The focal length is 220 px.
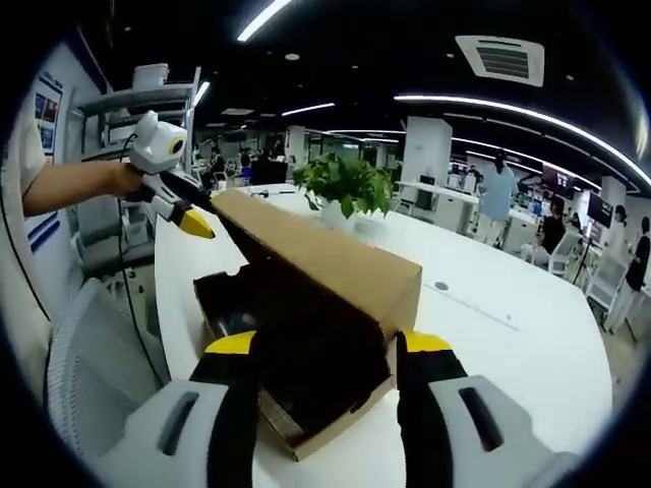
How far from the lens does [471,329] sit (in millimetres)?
344

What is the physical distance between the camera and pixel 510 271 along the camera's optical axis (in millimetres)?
579

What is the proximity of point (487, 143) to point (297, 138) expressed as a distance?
557.8 cm

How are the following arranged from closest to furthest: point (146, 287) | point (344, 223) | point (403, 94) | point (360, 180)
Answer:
point (360, 180), point (344, 223), point (146, 287), point (403, 94)

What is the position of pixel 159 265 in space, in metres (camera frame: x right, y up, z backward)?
(-0.471, -0.072, -0.465)

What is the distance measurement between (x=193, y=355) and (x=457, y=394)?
13.86 inches

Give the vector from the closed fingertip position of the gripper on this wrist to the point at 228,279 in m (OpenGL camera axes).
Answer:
(-0.181, -0.012, -0.211)

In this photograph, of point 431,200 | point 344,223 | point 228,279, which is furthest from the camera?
point 431,200

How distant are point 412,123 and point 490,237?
415.1 cm

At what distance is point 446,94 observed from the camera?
9.244 feet

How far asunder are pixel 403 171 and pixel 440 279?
5.536 meters

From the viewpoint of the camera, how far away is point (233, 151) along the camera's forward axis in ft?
18.726

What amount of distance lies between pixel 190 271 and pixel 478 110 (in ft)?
17.399

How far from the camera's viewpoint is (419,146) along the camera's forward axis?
4.910m

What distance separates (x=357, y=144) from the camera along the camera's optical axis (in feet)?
18.432

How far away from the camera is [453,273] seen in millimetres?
563

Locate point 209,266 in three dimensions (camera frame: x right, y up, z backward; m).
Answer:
(-0.311, -0.070, -0.505)

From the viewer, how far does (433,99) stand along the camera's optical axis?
306.9 cm

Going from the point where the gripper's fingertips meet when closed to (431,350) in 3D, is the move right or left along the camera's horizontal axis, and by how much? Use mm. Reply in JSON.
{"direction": "right", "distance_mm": 35}

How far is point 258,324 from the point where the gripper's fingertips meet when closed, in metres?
0.223

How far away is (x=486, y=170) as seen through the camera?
1.961 metres

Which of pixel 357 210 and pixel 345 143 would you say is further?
pixel 345 143

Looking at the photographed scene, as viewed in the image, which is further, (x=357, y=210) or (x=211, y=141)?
(x=211, y=141)

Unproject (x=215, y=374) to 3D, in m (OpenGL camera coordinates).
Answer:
(-0.043, -0.052, -0.063)

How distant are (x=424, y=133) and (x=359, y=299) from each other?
236.56 inches

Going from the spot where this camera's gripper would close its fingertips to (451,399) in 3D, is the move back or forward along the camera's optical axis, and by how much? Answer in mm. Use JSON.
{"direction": "back", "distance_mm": 82}

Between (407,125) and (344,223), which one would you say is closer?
(344,223)
